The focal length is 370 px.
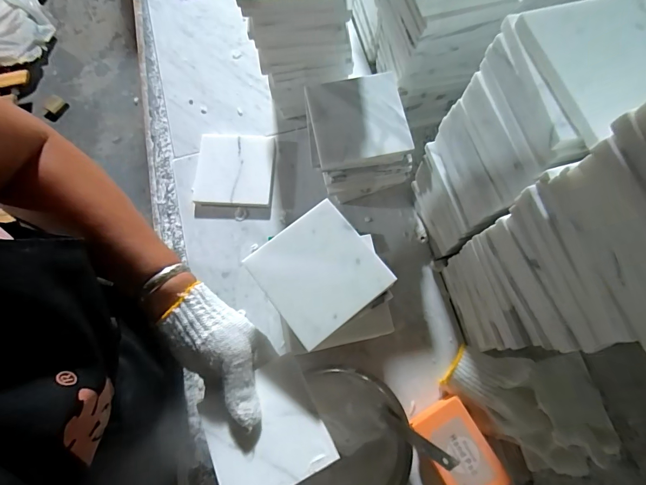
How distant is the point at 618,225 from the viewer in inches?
6.73

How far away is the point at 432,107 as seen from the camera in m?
0.499

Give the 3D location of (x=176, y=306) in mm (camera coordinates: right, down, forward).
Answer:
(-133, 58, 336)

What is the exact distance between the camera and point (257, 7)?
0.360m

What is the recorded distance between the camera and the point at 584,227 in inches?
7.72

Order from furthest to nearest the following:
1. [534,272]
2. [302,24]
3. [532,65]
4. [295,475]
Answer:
[302,24], [295,475], [534,272], [532,65]

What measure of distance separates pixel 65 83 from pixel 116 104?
20.1 cm

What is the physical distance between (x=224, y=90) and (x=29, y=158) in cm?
29.9

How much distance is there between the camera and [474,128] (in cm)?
30.0

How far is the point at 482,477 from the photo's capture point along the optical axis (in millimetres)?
368

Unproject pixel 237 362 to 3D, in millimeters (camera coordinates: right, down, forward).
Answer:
(-76, 107, 328)

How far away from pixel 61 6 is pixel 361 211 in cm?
179.1

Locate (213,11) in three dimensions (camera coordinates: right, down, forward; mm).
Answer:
(-177, -373, 595)

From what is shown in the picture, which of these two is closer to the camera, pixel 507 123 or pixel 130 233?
pixel 507 123

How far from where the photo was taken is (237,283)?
465 millimetres

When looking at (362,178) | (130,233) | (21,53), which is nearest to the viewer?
(130,233)

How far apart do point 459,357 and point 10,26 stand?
181.5 cm

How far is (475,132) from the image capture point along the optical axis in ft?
0.985

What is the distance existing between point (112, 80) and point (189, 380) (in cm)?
149.3

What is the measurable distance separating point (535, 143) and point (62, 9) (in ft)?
6.485

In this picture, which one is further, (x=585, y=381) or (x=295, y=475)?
(x=585, y=381)

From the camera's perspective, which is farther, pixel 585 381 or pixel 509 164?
pixel 585 381

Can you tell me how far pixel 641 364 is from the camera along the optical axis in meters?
0.426
